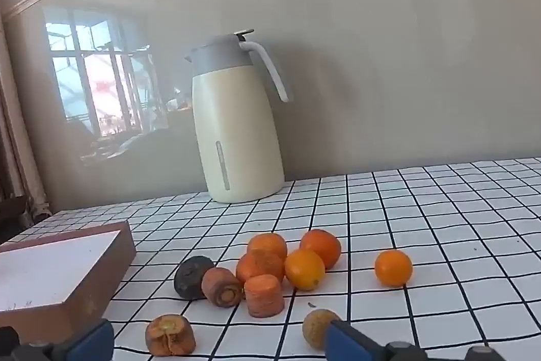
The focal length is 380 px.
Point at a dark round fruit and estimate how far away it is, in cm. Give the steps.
Location: (188, 276)
Endpoints: (185, 299), (199, 255)
Size in the image = sqrt((199 - 185)^2 + (299 - 255)^2) = 46 px
Physical size ≈ 4.2 cm
Distance from the camera = focal length * physical size / size in the image = 380 * 4.2 / 46 = 34.7 cm
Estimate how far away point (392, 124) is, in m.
0.610
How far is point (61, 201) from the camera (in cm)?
90.5
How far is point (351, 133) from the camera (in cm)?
64.0
